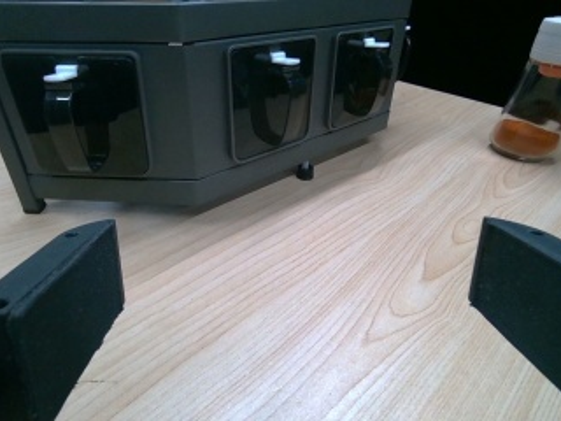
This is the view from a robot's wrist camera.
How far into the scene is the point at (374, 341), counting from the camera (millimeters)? 203 mm.
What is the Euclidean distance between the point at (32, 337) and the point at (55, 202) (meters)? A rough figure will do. 0.27 m.
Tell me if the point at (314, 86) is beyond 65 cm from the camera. No.
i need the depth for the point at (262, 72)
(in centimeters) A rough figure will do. 25 cm.
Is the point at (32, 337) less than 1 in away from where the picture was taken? No.
